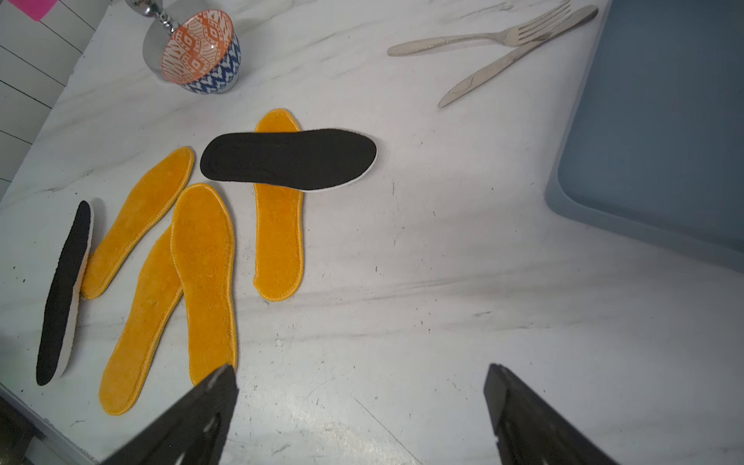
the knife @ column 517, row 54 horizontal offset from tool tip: Right by 7 in
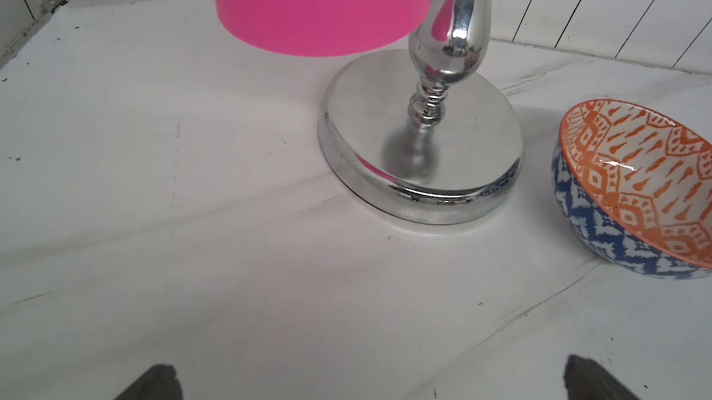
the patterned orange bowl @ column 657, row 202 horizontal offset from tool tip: Right by 8 in
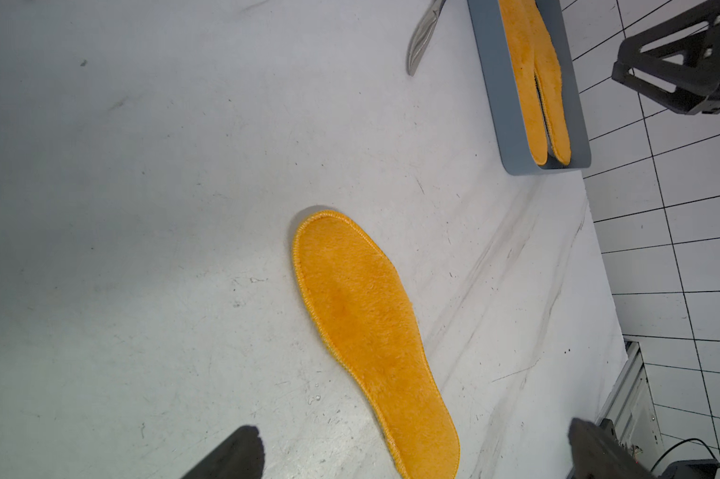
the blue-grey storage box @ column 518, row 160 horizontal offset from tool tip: Right by 5 in
